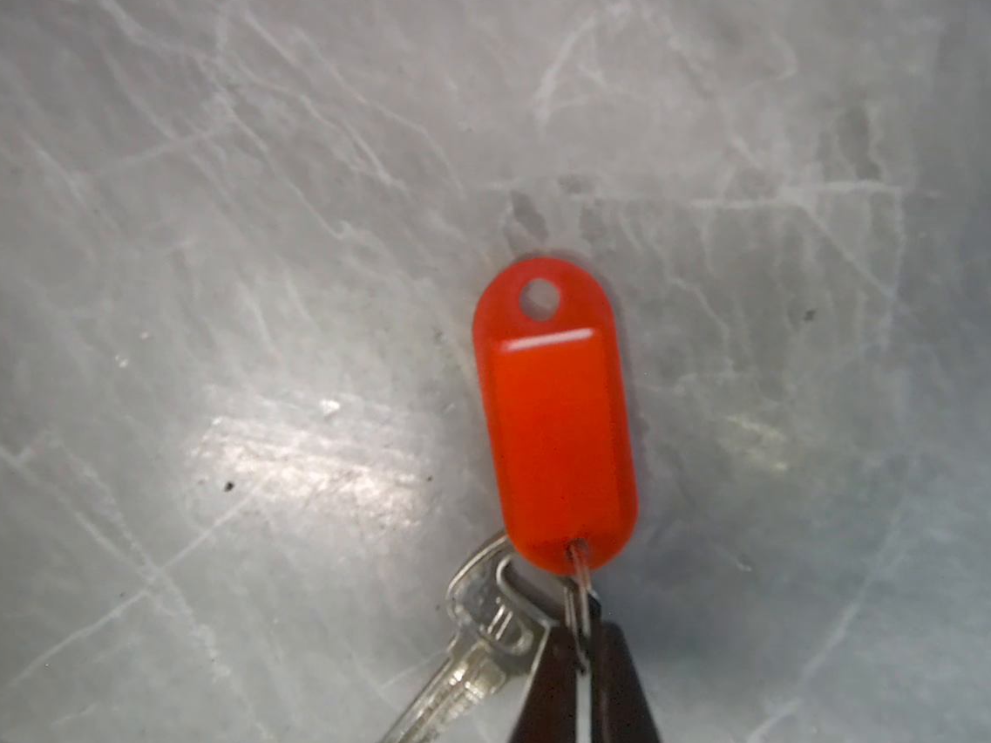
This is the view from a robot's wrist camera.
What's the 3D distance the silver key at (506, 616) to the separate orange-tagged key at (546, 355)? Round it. The silver key at (506, 616) and the separate orange-tagged key at (546, 355) sit about 5 centimetres from each other.
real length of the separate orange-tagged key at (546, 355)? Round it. Judging from the image, the separate orange-tagged key at (546, 355) is about 4 centimetres long.
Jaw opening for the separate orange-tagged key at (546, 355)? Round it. The real-world width of the separate orange-tagged key at (546, 355) is close to 2 centimetres.
